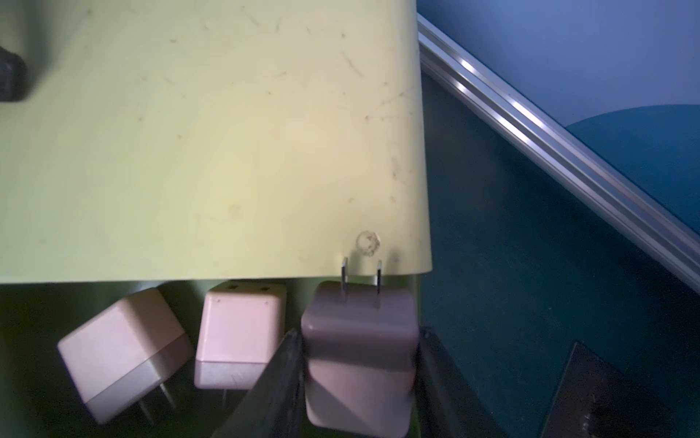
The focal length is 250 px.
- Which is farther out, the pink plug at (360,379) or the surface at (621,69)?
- The surface at (621,69).
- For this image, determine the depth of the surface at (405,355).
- 3.2 inches.
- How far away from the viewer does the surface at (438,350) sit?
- 3.2 inches.
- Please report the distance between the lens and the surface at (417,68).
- 4.8 inches.
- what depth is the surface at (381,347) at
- 3.2 inches.
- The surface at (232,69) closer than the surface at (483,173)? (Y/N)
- Y.
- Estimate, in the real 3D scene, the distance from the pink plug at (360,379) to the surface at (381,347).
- 0.5 inches.
